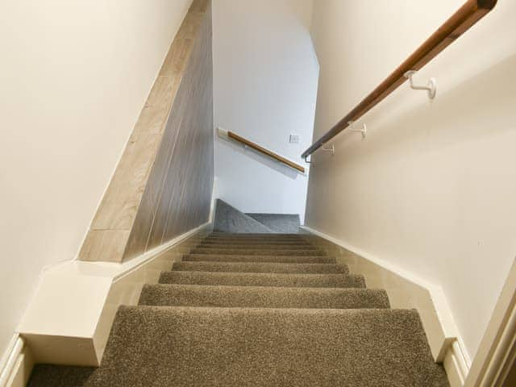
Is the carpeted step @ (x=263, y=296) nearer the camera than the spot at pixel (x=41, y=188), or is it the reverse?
the spot at pixel (x=41, y=188)
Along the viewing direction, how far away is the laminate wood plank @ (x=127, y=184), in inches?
~49.4 in
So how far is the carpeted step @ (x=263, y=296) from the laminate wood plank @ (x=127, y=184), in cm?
~58.4 cm
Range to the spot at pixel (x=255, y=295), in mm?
~1150 mm
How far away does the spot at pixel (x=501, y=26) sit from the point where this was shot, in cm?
~84.1 cm
